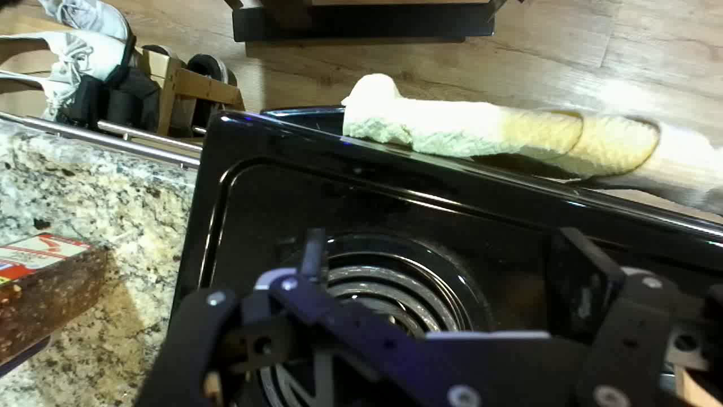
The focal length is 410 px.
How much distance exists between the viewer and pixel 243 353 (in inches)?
4.38

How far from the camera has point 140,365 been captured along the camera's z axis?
371 mm

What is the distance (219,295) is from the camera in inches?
4.24

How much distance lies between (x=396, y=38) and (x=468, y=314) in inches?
40.85

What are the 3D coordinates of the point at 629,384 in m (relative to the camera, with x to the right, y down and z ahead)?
(0.046, 0.031, 0.072)

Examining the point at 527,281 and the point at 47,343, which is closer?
the point at 527,281

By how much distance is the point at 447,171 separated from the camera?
28.6cm

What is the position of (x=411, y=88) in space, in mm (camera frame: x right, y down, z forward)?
(139, -336, 1197)

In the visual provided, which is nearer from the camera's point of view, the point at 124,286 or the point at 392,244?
the point at 392,244

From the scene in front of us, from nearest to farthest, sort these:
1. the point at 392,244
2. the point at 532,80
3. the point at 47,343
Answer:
the point at 392,244
the point at 47,343
the point at 532,80

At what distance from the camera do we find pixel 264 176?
11.67 inches

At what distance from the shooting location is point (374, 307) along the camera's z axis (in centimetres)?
29.0

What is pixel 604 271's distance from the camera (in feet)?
0.416

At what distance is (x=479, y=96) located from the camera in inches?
46.95

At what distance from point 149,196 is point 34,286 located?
10.4 cm

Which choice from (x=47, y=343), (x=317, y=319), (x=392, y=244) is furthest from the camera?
(x=47, y=343)

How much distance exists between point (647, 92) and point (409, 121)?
119.2 centimetres

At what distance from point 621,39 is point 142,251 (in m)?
1.311

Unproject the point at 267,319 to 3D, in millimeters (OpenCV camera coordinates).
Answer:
(-26, 31, 111)

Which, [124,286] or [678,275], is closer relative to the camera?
[678,275]

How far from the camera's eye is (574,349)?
0.093 metres

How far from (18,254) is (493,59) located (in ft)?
3.814

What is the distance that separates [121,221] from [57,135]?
9.4 cm
